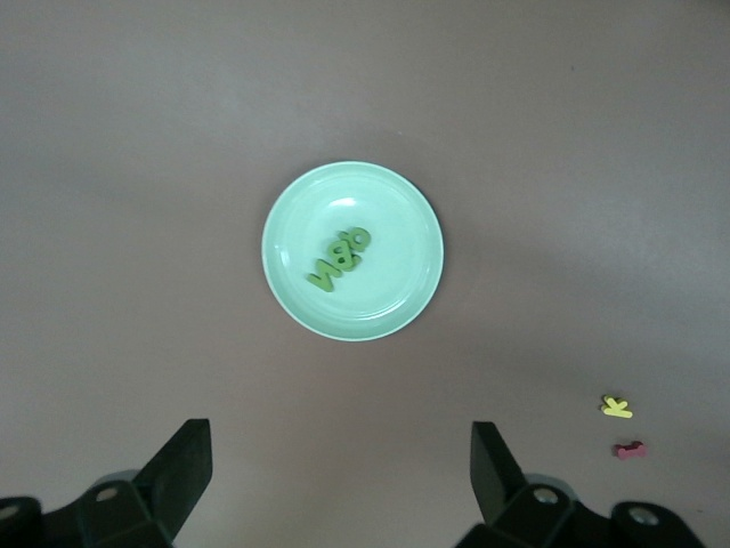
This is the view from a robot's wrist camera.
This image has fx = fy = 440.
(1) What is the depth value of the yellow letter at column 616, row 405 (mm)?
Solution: 523
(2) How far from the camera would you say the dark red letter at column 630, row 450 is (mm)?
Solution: 534
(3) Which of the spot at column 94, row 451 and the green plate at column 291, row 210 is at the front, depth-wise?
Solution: green plate at column 291, row 210
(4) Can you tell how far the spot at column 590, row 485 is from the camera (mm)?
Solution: 557
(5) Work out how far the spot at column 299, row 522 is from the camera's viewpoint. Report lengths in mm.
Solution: 593
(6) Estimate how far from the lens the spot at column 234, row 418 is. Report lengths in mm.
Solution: 566
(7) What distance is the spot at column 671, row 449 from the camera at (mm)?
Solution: 539
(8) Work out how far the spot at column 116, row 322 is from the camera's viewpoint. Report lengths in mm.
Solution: 549
